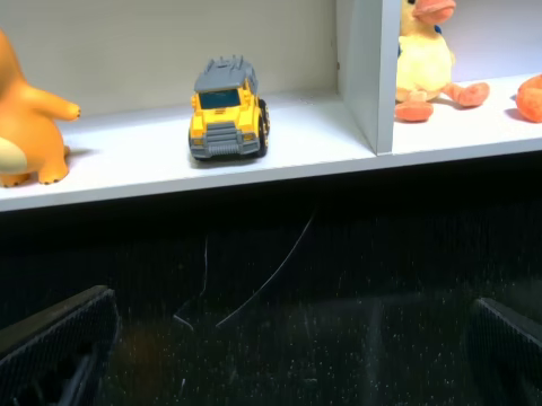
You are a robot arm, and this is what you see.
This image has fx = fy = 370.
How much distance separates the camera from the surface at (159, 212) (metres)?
0.435 m.
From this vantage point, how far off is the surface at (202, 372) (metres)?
0.253 m.
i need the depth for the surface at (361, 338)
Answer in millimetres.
259 mm.
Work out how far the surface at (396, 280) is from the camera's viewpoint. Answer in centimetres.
30.1 cm.
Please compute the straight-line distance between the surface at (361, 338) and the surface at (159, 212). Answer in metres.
0.277 m.
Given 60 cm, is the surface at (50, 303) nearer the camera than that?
Yep.
